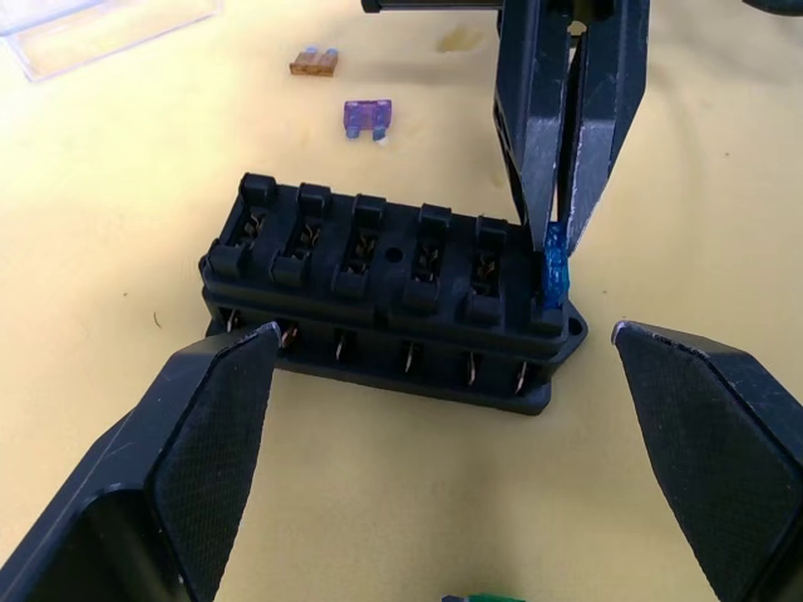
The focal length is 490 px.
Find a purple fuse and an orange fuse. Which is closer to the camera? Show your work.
Purple fuse: pixel (366, 118), depth ≈ 19.3 cm
Orange fuse: pixel (314, 59), depth ≈ 21.6 cm
Compare the depths: 19.3 < 21.6
Closer: purple fuse
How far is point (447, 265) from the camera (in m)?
0.129
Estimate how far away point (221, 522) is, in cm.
7.3
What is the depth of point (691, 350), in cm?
7.8
